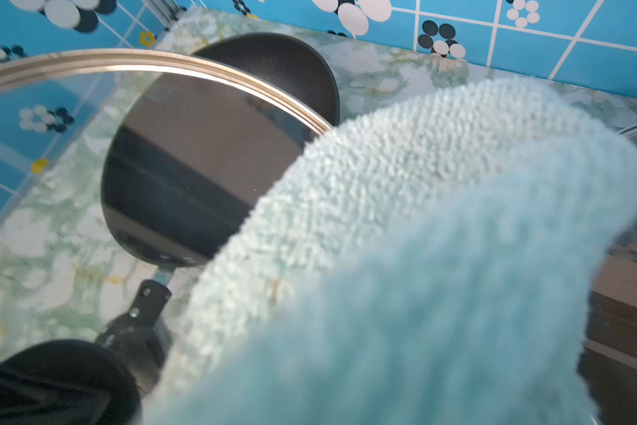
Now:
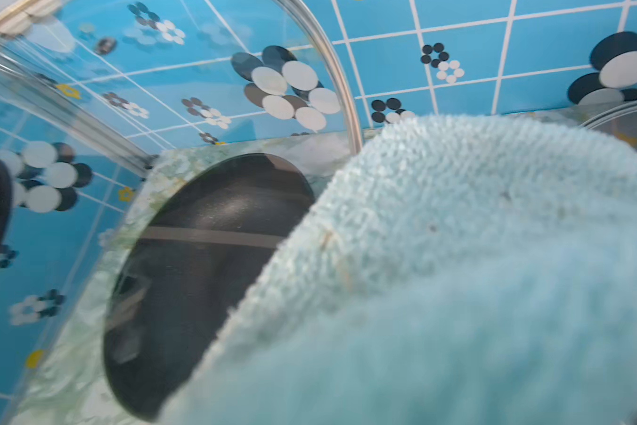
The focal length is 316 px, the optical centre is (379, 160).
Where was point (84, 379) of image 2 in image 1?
[82, 199]
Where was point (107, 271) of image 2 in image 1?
[117, 108]
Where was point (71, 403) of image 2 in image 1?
[68, 216]
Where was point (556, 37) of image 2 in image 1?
out of view
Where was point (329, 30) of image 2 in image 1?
out of view
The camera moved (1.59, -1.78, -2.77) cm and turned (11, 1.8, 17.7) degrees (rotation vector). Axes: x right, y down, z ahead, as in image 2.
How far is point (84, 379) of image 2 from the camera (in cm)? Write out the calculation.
In image 1: (82, 199)
Lens distortion: small, but non-square pixels can throw off triangulation
Depth by eye: about 46.5 cm
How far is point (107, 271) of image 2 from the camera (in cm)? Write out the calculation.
In image 1: (117, 108)
Lens distortion: small, but non-square pixels can throw off triangulation
Depth by eye: about 56.0 cm
